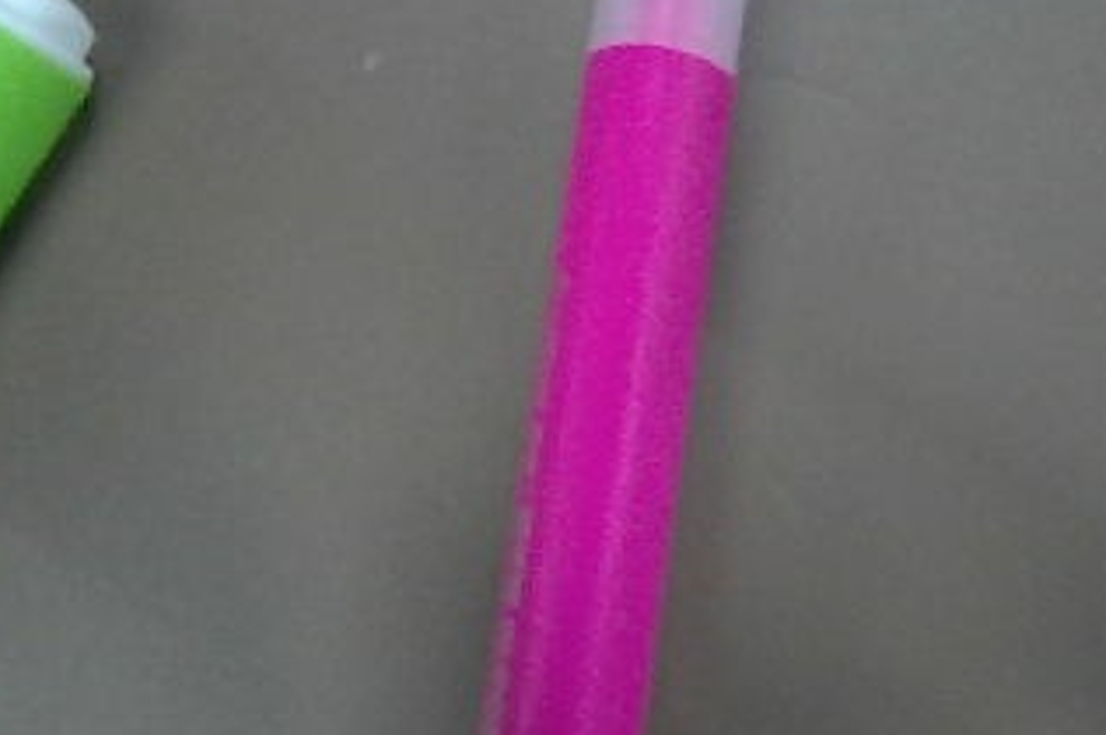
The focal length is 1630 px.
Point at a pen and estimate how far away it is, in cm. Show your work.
Position in the image: (579, 628)
Edge pixels: (543, 375), (688, 398)
Span in the image = sqrt((688 - 543)^2 + (398 - 375)^2) = 147 px
True span: about 1.4 cm
Depth = focal length * true span / span in the image = 1630 * 1.4 / 147 = 15.5 cm
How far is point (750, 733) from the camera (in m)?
0.166
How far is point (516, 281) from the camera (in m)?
0.170
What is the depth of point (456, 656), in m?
0.166
